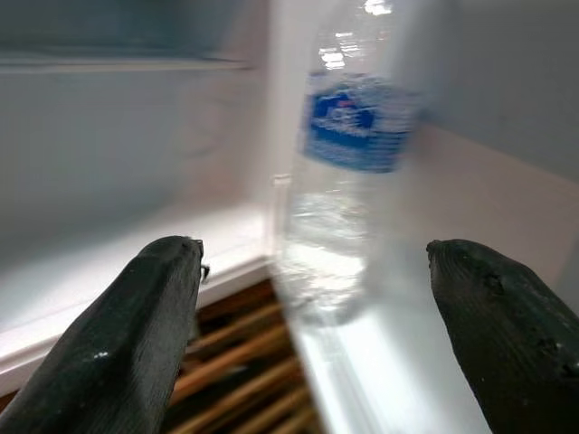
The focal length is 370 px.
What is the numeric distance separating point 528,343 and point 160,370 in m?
0.067

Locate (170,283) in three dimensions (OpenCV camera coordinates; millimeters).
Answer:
(-24, 14, 73)

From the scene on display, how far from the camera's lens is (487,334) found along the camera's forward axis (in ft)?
0.240

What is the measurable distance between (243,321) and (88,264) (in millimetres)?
169

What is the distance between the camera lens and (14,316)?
30.4 cm

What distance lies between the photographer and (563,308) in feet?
0.210

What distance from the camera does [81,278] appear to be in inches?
13.84

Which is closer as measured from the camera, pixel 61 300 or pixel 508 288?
pixel 508 288

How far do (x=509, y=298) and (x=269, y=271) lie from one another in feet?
1.108

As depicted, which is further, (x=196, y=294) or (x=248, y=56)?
(x=248, y=56)

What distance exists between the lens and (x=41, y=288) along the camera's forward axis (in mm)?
334

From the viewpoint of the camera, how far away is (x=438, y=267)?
95 mm

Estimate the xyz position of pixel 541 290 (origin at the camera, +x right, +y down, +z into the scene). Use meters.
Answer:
(0.046, 0.015, 0.067)

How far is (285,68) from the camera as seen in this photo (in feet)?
1.154

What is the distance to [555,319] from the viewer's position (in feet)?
0.200

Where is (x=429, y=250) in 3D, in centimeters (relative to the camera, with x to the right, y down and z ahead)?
(4.0, 1.1, 10.4)

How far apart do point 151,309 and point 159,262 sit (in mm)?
12

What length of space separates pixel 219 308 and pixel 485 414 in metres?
0.323

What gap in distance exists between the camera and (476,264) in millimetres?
77

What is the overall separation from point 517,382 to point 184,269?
6.9 centimetres

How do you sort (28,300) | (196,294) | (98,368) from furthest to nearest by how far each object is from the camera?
(28,300), (196,294), (98,368)

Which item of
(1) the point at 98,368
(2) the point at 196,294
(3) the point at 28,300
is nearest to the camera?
(1) the point at 98,368

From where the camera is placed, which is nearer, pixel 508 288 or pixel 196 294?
pixel 508 288
